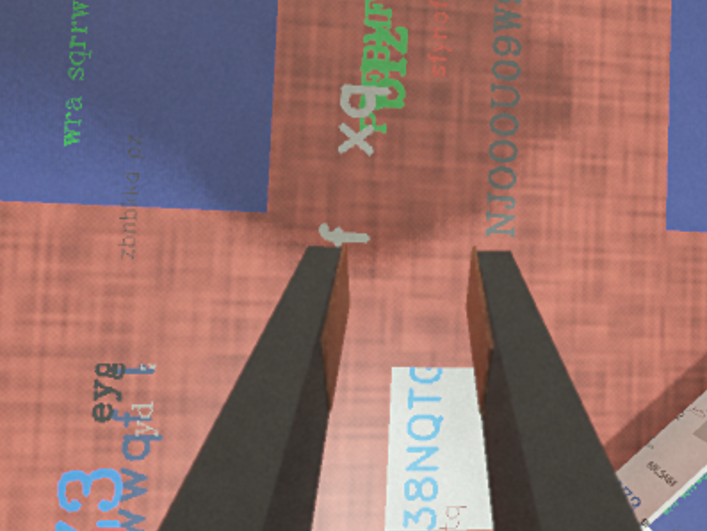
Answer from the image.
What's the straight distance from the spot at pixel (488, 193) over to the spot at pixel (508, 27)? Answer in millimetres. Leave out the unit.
54
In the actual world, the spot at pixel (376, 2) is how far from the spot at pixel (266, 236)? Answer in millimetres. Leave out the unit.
81
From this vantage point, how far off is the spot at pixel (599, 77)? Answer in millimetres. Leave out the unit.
147
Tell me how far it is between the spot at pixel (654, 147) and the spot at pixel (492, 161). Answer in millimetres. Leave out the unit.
55
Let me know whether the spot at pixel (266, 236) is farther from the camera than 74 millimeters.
Yes.
